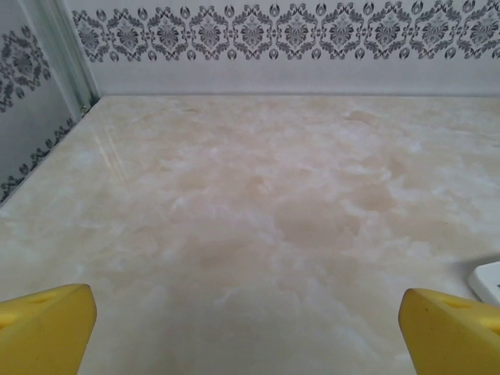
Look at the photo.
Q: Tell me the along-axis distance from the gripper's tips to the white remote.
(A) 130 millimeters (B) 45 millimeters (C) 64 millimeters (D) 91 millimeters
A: (D) 91 millimeters
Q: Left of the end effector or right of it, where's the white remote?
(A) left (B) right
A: (B) right
